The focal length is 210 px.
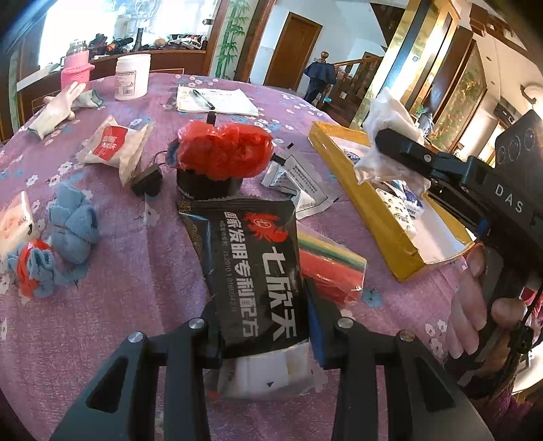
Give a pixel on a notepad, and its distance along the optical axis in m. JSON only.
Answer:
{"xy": [217, 100], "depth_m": 0.398}

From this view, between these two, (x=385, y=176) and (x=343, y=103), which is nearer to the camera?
(x=385, y=176)

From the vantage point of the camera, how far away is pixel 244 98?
43.8 centimetres

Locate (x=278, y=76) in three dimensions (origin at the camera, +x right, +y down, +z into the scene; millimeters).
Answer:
(170, -3601, 3946)

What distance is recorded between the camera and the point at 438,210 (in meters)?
0.32

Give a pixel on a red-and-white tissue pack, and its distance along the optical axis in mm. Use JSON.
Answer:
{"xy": [112, 146], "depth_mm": 157}

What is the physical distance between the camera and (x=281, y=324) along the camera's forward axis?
0.09m

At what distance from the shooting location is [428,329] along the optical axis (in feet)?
0.53

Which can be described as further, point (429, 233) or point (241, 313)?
point (429, 233)

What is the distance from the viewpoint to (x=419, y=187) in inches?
4.56

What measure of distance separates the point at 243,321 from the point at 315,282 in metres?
0.08

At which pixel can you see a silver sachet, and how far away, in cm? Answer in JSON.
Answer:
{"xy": [299, 183], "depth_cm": 23.3}

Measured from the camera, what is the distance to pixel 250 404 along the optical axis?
9.3 centimetres

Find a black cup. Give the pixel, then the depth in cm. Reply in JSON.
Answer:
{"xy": [207, 186], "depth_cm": 14.4}

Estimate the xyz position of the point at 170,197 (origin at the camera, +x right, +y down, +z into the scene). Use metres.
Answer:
(-0.096, -0.030, 0.181)

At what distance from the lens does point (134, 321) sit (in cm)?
10.5

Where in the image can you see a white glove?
[58,109]

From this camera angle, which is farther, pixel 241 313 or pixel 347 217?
pixel 347 217

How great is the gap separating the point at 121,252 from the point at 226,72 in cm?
138.3

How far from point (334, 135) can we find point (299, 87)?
201.60 inches

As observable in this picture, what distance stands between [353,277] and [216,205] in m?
0.12

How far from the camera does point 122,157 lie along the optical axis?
15.4 cm

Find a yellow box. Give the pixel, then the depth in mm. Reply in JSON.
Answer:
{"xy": [373, 207], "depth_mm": 229}
